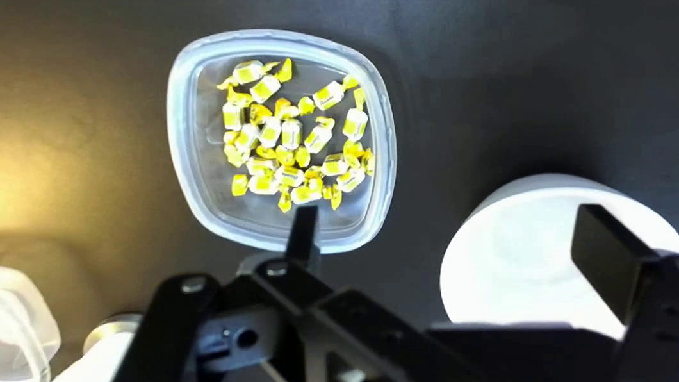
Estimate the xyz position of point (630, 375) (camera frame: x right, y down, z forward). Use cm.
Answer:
(4.5, 2.8, 7.1)

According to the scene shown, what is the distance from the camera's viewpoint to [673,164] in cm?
33.8

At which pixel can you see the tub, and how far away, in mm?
(388, 137), 332 mm

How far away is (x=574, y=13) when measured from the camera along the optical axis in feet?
1.022

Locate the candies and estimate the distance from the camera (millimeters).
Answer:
(292, 135), 388 millimeters

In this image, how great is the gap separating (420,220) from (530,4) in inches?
7.58

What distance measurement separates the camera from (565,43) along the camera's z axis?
12.64 inches

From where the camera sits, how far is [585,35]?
0.316m

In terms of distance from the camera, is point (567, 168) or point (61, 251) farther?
point (61, 251)

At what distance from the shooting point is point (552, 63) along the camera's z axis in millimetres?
329

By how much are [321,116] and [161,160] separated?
0.570 feet

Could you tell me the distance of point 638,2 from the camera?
0.299m

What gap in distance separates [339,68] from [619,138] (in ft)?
0.699

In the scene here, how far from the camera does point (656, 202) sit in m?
0.353

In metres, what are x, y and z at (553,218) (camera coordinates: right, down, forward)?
(0.173, 0.022, 0.373)

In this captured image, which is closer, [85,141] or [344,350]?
[344,350]

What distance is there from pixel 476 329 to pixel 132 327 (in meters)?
0.537

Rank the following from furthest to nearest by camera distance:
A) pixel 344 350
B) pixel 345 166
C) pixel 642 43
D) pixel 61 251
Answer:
pixel 61 251 → pixel 345 166 → pixel 642 43 → pixel 344 350

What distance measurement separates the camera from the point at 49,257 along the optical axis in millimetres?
553
